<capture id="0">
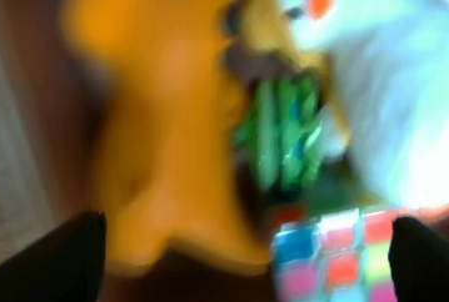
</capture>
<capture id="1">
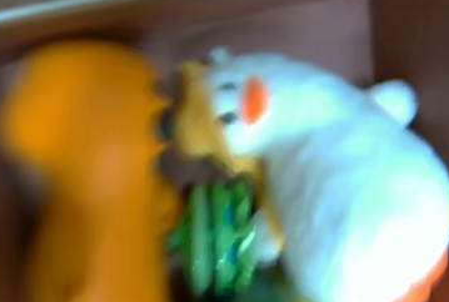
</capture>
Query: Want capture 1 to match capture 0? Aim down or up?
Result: down
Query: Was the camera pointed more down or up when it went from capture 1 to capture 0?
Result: down
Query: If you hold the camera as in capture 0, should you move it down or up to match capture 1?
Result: up
